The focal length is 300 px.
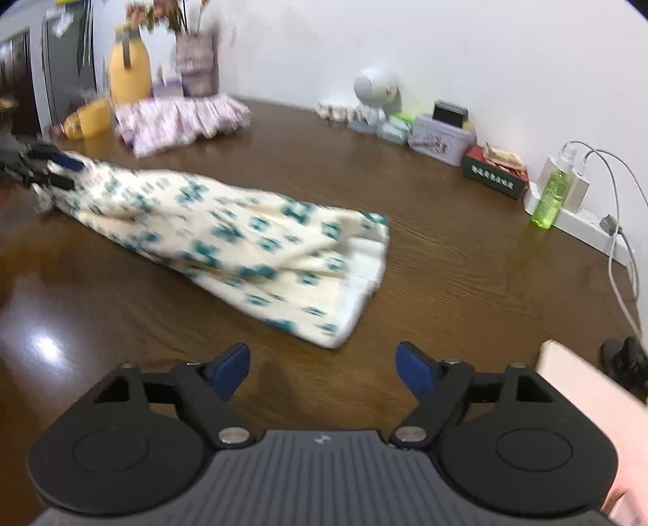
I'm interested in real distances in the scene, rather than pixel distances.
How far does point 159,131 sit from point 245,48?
494 millimetres

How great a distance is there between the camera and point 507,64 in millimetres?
351

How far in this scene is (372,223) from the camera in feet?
0.820

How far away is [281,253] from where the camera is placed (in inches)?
8.78

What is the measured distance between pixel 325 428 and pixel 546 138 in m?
0.539

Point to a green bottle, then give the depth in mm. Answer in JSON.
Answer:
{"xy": [549, 198], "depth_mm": 322}

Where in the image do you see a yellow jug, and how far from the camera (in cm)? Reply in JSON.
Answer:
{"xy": [128, 67], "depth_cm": 59.5}

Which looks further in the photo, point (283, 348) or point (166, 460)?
point (283, 348)

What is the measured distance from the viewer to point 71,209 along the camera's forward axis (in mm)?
289

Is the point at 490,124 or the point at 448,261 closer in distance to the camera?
the point at 448,261

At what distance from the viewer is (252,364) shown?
187mm

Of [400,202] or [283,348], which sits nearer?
[283,348]

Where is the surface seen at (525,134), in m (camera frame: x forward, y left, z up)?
(0.399, -0.348, 0.244)

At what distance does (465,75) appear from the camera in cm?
41.7

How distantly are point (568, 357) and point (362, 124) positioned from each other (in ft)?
1.759

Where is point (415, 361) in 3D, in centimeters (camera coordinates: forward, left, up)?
(11.2, -3.5, -3.3)

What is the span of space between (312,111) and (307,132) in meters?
0.162

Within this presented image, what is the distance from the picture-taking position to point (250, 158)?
16.72 inches

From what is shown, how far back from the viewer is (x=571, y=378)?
0.545ft
